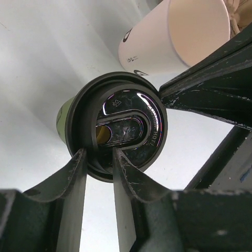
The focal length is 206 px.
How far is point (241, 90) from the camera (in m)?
0.15
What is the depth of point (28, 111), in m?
0.24
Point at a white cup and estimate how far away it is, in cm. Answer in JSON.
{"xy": [163, 47], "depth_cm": 19.7}
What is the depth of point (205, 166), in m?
0.37
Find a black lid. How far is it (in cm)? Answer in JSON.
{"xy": [124, 123], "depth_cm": 16.0}
